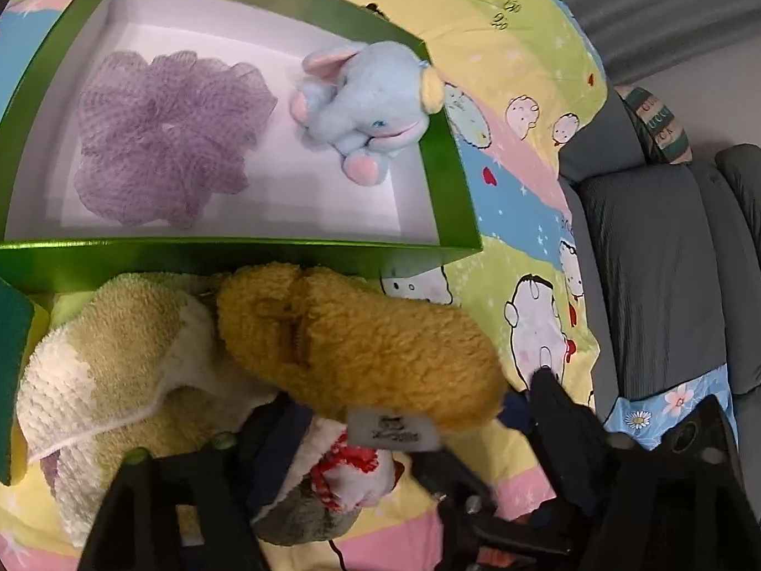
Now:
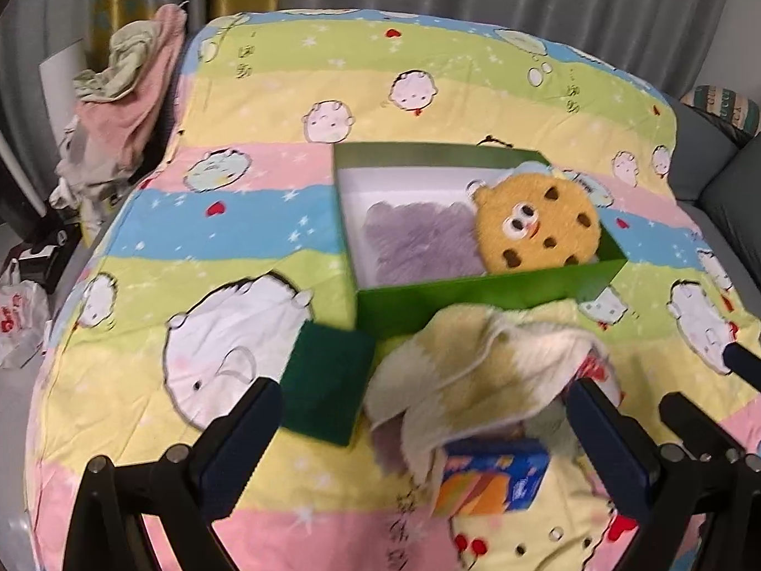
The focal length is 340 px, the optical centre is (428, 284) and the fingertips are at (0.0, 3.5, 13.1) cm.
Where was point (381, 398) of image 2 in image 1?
[30, 418]
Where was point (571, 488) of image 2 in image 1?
[307, 562]
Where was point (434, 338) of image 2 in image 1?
[89, 333]
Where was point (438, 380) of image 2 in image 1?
[91, 414]
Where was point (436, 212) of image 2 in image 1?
[208, 73]
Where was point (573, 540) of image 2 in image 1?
out of view
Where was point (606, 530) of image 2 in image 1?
out of view
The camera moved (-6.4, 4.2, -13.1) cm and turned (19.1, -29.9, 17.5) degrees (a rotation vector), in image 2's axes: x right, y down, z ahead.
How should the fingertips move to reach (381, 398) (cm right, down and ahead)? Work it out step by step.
Match in image 1: (30, 418)
Lens distortion: too large to triangulate
Depth by eye ≈ 22.2 cm
Right of the camera ≈ -3.3 cm
Down from the camera ≈ 7.8 cm
From the fingertips = (right, down, depth) − fingertips = (-3.3, 7.8, 22.2) − (0.0, 3.5, 13.1) = (-3.3, 4.3, 9.1) cm
Would the fingertips close on that exact spot? no
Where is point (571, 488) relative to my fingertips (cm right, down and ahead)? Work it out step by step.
Match in image 1: (307, 562)
Lens distortion: too large to triangulate
Depth by eye ≈ 21.3 cm
Right of the camera ≈ 11.1 cm
Down from the camera ≈ 15.9 cm
From the fingertips = (right, down, depth) − fingertips = (11.1, 15.9, 21.3) − (0.0, 3.5, 13.1) = (11.1, 12.4, 8.2) cm
Would the fingertips close on that exact spot? no
